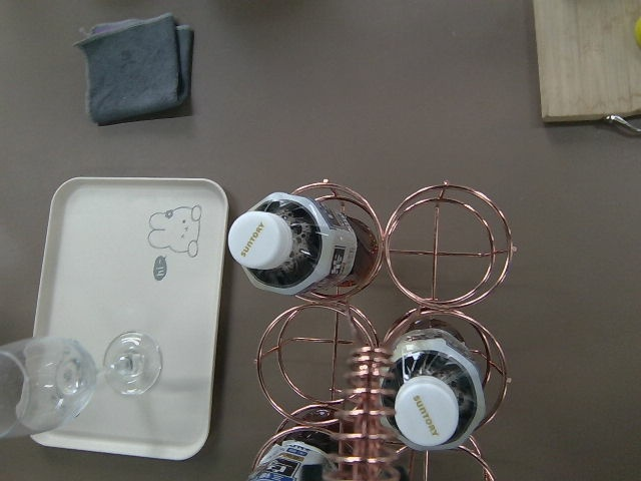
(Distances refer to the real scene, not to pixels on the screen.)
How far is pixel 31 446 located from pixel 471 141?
606mm

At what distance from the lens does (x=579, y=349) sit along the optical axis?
18.47 inches

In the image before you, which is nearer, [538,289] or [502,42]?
[538,289]

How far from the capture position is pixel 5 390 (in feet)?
1.168

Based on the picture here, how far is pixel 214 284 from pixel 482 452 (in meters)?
0.332

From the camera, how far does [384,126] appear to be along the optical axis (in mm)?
528

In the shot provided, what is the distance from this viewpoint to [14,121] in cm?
59.5

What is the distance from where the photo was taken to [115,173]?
56.6cm

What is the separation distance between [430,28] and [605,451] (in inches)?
19.02

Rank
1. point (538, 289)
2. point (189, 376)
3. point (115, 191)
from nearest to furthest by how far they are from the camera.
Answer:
point (538, 289)
point (189, 376)
point (115, 191)

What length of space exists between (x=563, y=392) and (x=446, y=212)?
0.215 m

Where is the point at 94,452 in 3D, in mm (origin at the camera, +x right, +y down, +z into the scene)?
(-254, 235, 521)

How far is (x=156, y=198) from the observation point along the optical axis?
551 millimetres

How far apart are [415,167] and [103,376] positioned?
1.391 ft

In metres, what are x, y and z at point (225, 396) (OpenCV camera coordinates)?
(-0.104, 0.168, 0.511)

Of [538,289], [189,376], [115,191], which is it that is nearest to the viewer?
[538,289]

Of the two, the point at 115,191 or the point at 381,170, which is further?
the point at 115,191

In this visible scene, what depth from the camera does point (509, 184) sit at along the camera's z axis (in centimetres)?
50.0

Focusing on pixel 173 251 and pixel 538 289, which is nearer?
pixel 538 289

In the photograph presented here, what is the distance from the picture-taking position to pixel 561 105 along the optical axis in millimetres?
492

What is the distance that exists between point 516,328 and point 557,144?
7.91 inches

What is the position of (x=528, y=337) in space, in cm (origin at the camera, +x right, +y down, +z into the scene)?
(21.2, 9.6, 47.7)

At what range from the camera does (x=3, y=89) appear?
604mm
